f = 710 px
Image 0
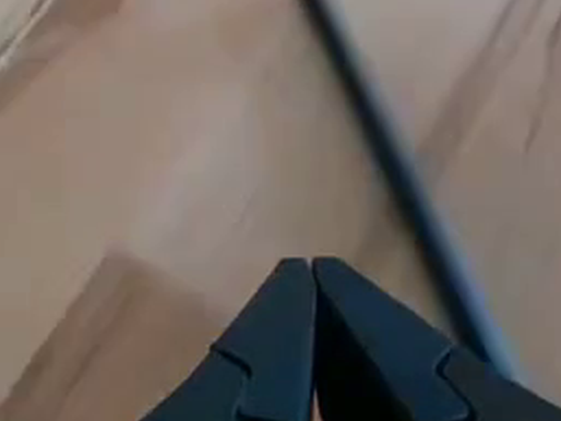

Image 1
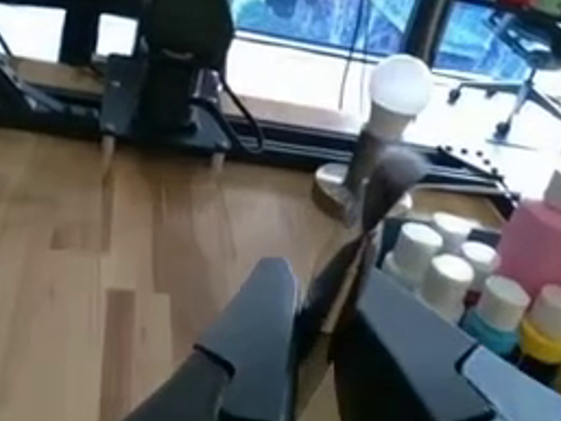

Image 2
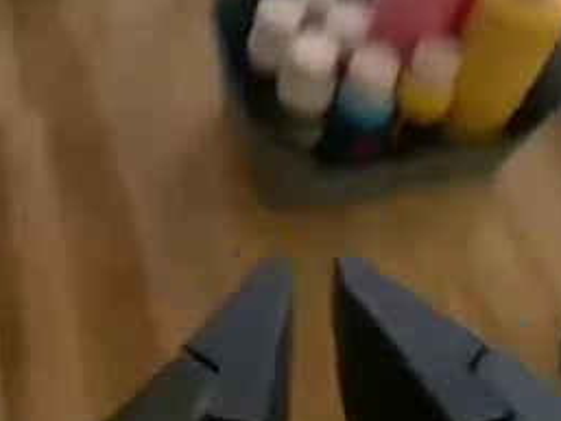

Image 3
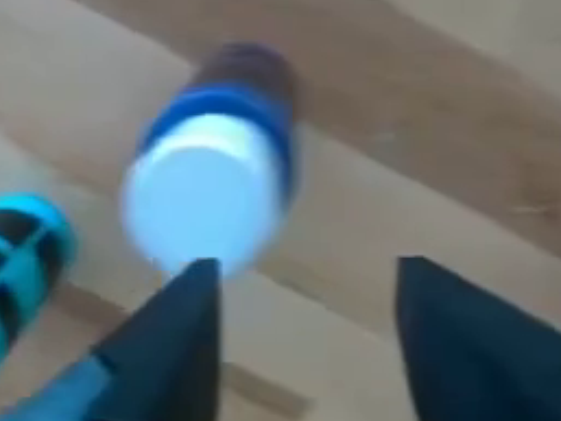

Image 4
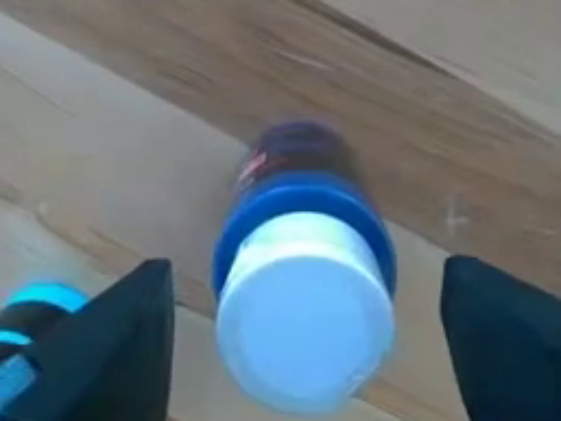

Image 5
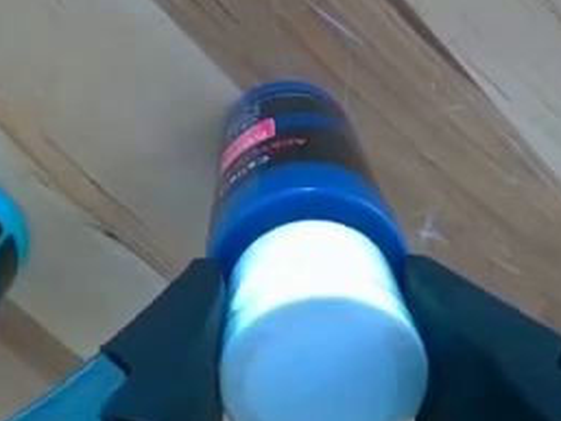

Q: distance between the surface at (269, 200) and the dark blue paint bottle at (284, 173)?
0.3 inches
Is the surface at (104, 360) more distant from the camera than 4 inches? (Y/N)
N
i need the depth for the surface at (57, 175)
7.1 inches
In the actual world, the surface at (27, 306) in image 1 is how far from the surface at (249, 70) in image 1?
116.9 inches
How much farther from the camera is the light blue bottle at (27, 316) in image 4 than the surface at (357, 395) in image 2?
3.8 inches
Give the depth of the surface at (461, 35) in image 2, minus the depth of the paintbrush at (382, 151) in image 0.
10.7 inches
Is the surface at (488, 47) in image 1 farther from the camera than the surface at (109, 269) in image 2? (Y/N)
Y
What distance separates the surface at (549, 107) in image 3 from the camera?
8.5 inches
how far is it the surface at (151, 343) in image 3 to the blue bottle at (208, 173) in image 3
2.0 inches
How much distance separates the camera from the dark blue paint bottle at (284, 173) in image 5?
4.5 inches
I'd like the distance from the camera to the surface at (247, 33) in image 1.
142.8 inches
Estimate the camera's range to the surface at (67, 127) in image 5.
6.9 inches
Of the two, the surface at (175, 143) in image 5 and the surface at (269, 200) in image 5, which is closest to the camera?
the surface at (269, 200) in image 5
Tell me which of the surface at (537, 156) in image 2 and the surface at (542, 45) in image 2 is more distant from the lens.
the surface at (537, 156) in image 2
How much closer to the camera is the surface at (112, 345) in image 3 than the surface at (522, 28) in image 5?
3.7 inches
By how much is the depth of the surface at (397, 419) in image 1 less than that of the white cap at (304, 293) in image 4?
1.3 inches
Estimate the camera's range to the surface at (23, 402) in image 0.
4.9 inches
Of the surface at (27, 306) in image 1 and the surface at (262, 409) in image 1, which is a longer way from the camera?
the surface at (27, 306) in image 1
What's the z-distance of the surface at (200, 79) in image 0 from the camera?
5.5 inches
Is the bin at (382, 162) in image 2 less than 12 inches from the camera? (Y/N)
N
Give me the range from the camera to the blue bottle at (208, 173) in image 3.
4.8 inches
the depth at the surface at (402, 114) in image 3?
8.6 inches
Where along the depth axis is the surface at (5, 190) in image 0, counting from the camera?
5.4 inches
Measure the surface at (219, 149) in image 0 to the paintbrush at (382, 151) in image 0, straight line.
1.2 inches
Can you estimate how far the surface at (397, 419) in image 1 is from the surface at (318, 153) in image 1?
26.9 inches
